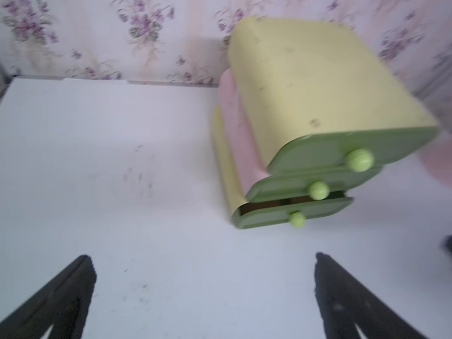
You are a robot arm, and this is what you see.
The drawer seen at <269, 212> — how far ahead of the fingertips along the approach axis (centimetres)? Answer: 18.6 centimetres
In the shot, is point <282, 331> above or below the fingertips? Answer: below
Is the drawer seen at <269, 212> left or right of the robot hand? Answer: right
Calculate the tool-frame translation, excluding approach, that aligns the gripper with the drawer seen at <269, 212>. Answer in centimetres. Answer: 9.0 centimetres right; 14.9 centimetres down
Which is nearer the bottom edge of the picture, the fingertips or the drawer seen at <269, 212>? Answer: the fingertips
